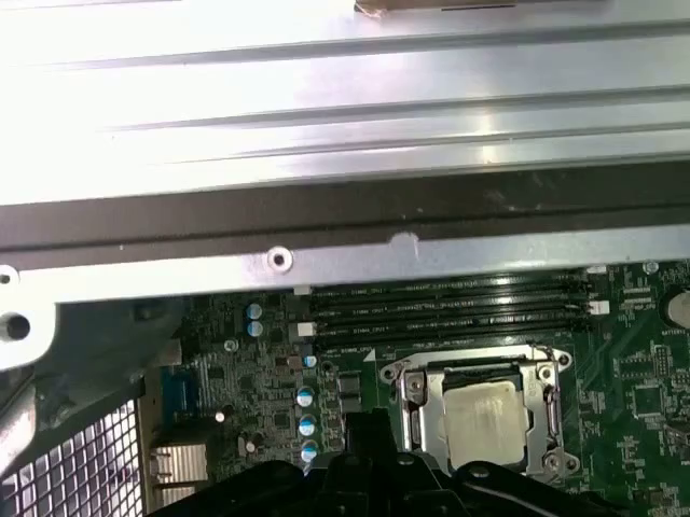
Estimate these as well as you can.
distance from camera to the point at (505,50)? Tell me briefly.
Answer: 254 mm from the camera.
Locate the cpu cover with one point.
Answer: (424,415)
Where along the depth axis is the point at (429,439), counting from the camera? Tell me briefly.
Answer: Roughly 219 mm from the viewpoint.
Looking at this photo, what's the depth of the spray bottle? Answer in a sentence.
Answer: I don't see any spray bottle in this image.
